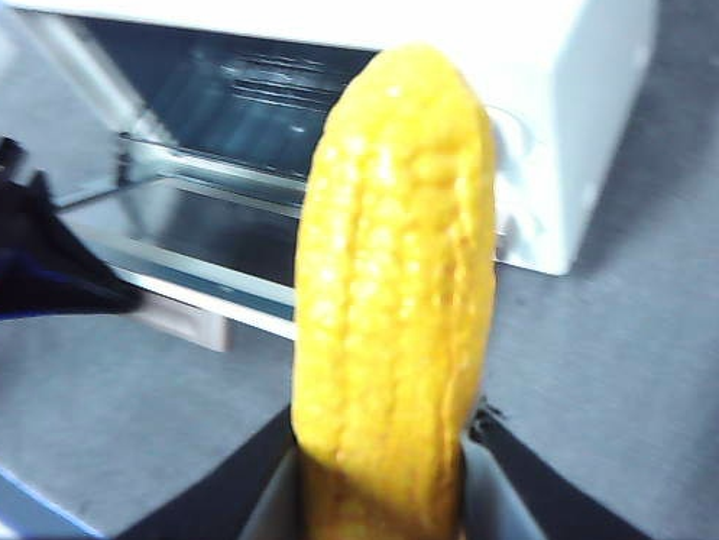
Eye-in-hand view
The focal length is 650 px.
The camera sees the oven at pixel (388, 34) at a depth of 31.0cm.
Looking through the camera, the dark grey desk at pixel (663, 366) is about 39.3cm away.
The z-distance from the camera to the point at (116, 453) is 47.8cm.
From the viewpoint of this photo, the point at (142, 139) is 53.4cm away.
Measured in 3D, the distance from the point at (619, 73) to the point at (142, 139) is 35.9cm.
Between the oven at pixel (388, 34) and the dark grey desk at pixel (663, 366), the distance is 25.6cm.
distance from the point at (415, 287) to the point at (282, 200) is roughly 44.5cm
